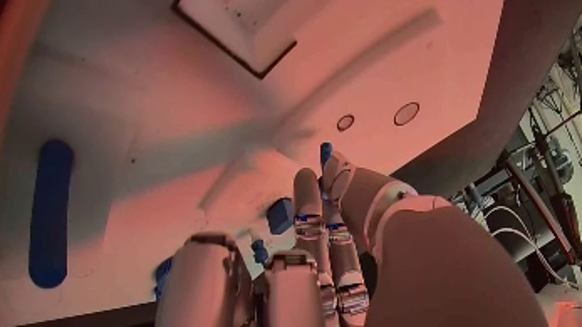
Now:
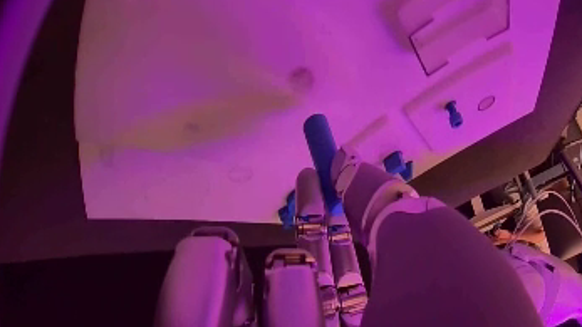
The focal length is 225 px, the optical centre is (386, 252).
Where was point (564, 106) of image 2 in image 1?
[511, 112]
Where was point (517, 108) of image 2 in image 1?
[457, 118]
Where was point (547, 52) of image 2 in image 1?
[497, 35]
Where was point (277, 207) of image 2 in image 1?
[154, 282]
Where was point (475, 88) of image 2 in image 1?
[388, 90]
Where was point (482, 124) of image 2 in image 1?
[409, 142]
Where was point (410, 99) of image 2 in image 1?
[279, 122]
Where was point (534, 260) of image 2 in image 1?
hidden
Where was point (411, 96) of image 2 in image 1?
[279, 117]
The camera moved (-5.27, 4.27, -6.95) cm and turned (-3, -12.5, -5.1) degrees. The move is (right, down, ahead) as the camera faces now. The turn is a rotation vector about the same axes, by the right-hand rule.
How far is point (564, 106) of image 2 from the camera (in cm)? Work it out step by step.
Same point in image 1: (511, 112)
Lens distortion: too large to triangulate
Estimated depth ≈ 29.3 cm
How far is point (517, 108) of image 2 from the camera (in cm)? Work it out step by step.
Same point in image 1: (457, 118)
Lens distortion: too large to triangulate
Estimated depth ≈ 26.0 cm
